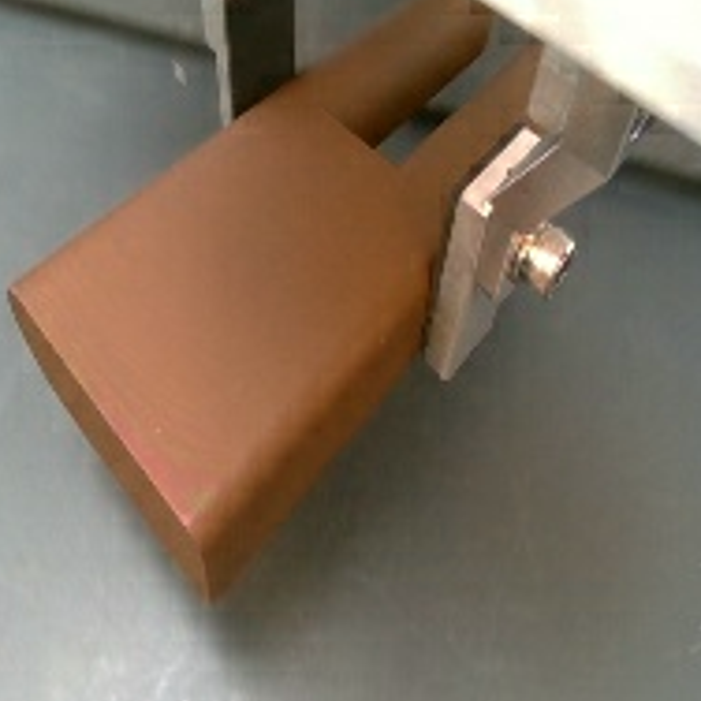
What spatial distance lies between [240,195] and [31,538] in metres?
0.08

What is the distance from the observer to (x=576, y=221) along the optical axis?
214 millimetres

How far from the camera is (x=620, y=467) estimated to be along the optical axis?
0.17 metres

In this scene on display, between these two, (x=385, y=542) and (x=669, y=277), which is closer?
(x=385, y=542)

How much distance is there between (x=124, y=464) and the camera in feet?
0.35

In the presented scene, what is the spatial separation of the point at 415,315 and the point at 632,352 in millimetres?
95

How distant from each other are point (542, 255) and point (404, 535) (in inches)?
2.61

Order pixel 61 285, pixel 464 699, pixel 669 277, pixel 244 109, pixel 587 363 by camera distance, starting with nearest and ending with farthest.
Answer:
1. pixel 61 285
2. pixel 464 699
3. pixel 244 109
4. pixel 587 363
5. pixel 669 277

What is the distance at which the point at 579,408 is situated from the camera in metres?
0.18

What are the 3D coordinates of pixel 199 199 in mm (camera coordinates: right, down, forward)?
(-34, -25, 128)

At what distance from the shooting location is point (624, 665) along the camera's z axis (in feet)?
0.47

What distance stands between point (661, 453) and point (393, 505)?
80 millimetres

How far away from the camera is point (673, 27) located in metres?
0.06

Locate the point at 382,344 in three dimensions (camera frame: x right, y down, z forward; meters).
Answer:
(0.006, -0.001, 0.121)

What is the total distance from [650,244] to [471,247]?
13.1 cm

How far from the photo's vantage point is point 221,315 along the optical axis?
0.11 metres

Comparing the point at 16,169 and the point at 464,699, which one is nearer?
the point at 464,699

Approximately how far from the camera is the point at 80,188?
0.642 ft

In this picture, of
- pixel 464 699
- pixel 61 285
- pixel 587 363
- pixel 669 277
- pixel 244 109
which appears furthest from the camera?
pixel 669 277

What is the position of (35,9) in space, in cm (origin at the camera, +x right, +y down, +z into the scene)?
(-13.2, -10.8, 23.4)

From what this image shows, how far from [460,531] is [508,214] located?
6.9 cm

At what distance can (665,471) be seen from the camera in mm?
170

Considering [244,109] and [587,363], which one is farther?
[587,363]
